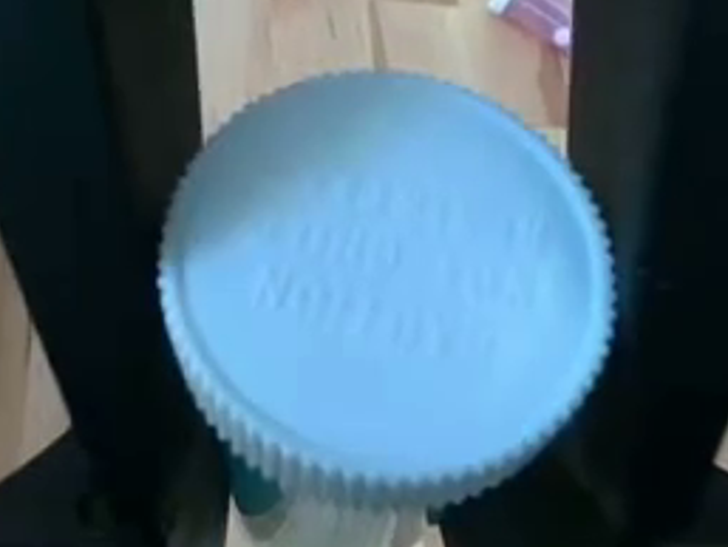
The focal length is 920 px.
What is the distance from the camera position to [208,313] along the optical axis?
6.1cm

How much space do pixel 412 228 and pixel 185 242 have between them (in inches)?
0.62

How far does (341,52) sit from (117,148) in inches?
13.56

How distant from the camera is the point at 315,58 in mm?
383

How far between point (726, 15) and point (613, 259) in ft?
0.062

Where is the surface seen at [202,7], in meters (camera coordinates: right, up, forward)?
(-0.069, 0.114, 0.379)

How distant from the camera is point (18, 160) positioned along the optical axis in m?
0.054

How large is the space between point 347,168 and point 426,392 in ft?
0.056

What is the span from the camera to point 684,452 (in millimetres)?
65

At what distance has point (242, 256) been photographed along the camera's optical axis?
6.3 cm

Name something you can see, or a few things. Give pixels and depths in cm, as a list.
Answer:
- white-capped bottle (386, 324): 6.2 cm

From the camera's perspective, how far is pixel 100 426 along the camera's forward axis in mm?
64

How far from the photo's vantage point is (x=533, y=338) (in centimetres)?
6.2

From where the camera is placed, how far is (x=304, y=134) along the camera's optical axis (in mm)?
68

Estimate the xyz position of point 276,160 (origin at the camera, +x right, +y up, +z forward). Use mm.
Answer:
(-7, 8, 67)
